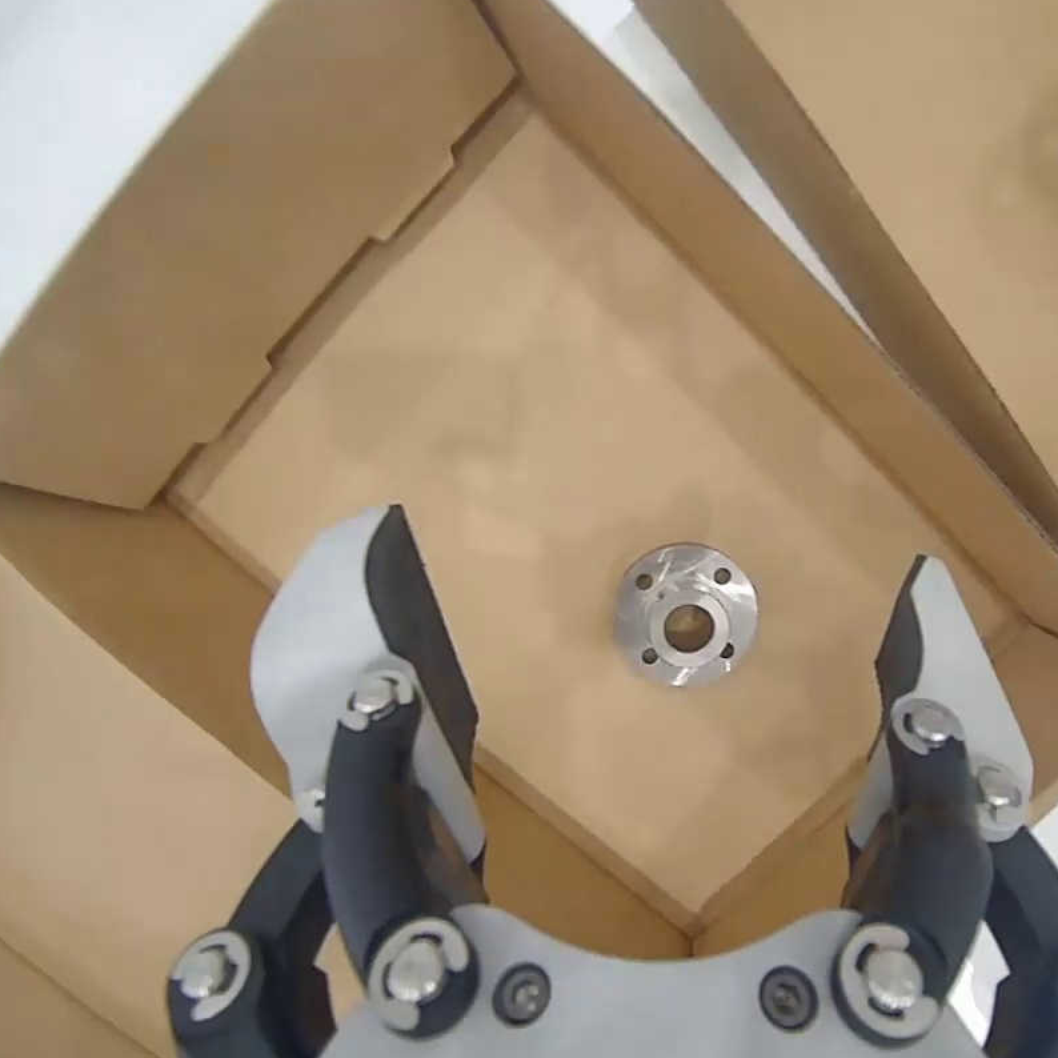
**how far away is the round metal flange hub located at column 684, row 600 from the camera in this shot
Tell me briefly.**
Depth: 24.7 cm.

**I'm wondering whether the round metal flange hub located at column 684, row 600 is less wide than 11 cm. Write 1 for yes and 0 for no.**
1

